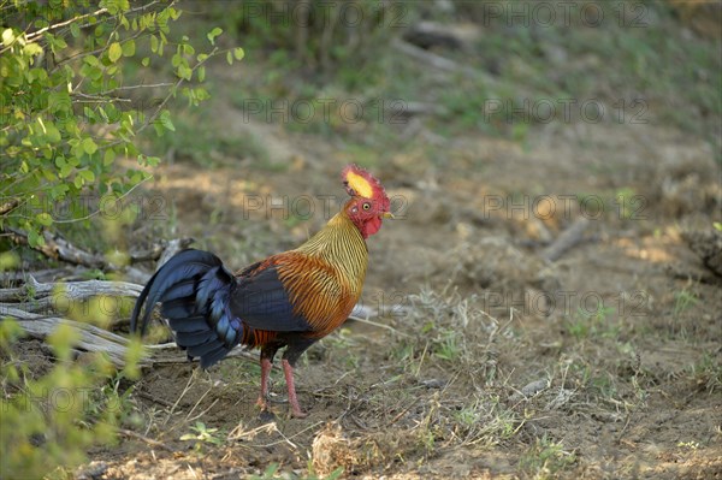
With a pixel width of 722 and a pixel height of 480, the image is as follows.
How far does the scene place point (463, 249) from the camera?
1473 cm

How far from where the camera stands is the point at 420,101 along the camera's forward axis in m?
22.2

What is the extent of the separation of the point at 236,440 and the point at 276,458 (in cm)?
27

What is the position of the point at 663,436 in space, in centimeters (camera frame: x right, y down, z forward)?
(163, 106, 996)

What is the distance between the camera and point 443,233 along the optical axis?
16734 millimetres

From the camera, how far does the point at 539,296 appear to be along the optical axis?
1430 centimetres

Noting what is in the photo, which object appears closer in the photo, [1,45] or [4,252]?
[1,45]

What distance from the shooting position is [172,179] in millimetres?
16422

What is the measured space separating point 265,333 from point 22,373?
1283 mm

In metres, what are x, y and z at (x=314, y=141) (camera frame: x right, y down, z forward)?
(-0.50, -1.07, 20.03)

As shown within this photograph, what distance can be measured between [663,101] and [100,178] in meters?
14.7

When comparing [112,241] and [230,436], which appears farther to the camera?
[112,241]

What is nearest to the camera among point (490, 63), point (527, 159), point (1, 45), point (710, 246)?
point (1, 45)

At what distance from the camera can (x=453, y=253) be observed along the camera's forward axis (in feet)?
48.5

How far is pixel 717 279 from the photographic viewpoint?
14648 millimetres

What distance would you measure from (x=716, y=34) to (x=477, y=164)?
8.16 meters

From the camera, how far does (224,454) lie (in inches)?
339

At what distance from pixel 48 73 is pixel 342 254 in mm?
1817

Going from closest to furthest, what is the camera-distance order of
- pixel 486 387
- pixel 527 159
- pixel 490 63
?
1. pixel 486 387
2. pixel 527 159
3. pixel 490 63

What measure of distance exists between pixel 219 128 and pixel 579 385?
8.53m

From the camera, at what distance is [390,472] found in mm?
8648

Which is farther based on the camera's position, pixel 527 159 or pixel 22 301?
pixel 527 159

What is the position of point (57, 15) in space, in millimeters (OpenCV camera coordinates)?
(-1601, -1185, 9742)
